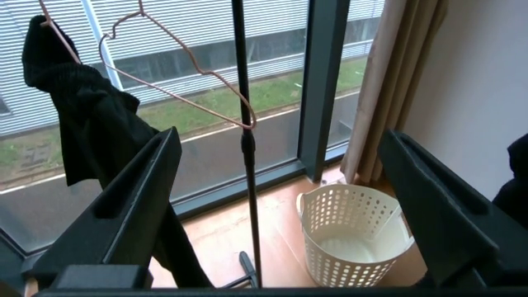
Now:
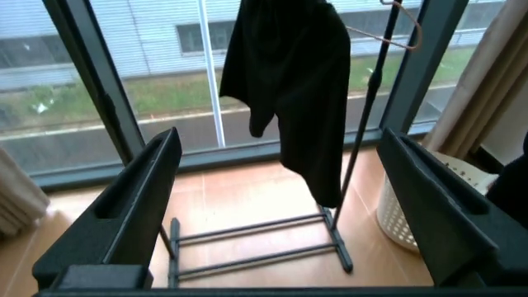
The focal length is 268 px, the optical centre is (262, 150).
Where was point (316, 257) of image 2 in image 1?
out of view
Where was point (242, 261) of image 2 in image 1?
out of view
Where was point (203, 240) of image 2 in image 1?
out of view
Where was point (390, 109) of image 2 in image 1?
[304, 138]
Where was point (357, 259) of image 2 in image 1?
out of view
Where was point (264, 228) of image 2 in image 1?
out of view
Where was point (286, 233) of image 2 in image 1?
out of view
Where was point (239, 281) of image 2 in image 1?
out of view
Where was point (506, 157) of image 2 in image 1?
hidden
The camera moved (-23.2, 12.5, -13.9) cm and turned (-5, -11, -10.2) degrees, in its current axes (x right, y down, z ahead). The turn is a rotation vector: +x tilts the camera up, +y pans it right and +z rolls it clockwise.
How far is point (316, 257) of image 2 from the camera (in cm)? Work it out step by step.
Same point in image 1: out of view, so can't triangulate
Estimated depth ≈ 119.6 cm
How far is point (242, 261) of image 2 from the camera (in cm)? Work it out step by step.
Same point in image 1: out of view, so can't triangulate
Estimated depth ≈ 118.5 cm
